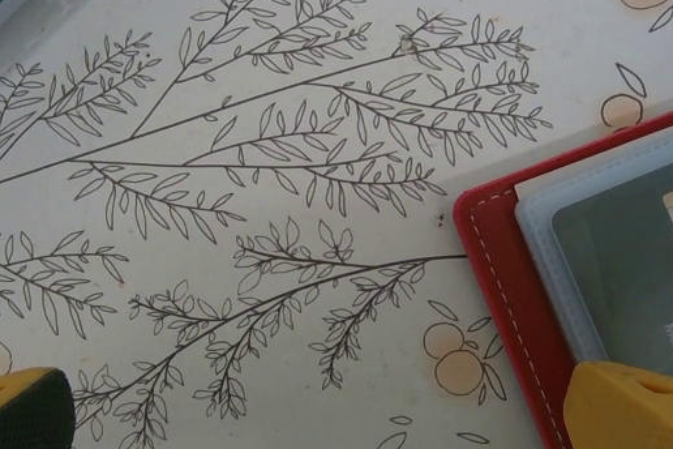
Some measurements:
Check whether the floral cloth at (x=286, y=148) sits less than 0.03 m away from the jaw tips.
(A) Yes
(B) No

(B) No

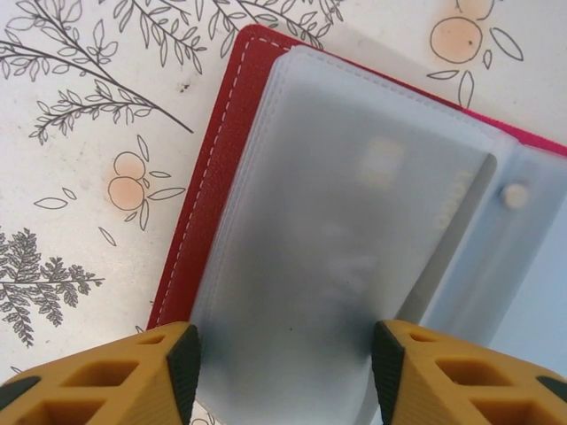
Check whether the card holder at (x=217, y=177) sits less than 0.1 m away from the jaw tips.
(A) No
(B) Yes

(B) Yes

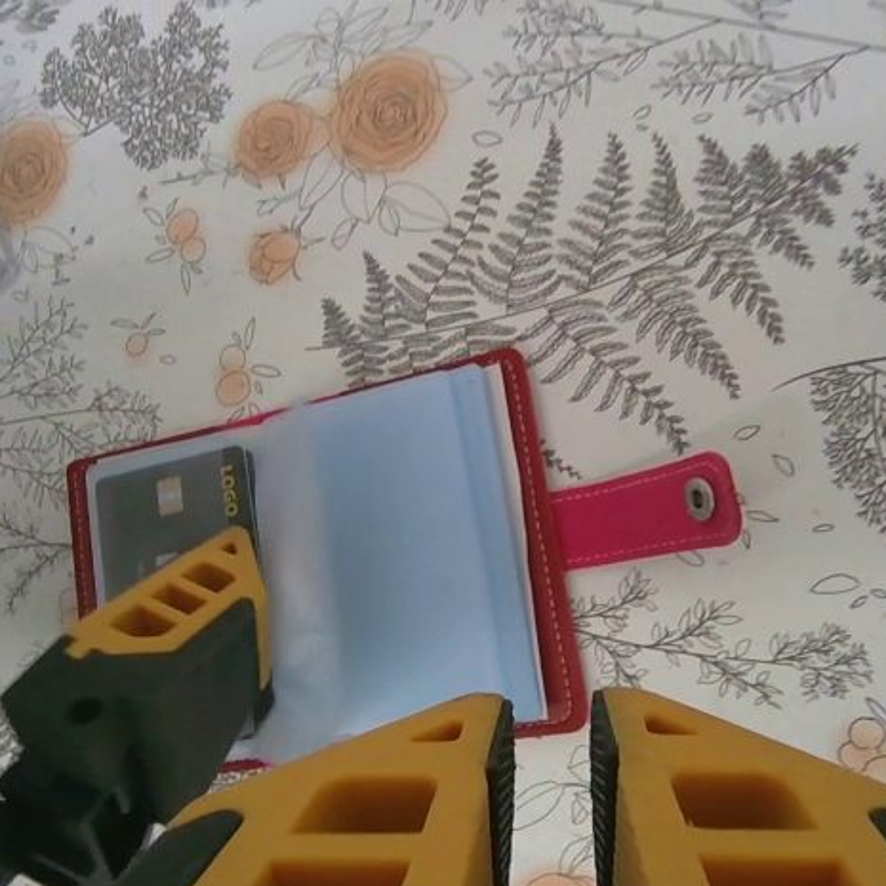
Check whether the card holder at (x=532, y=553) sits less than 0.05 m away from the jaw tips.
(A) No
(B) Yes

(A) No

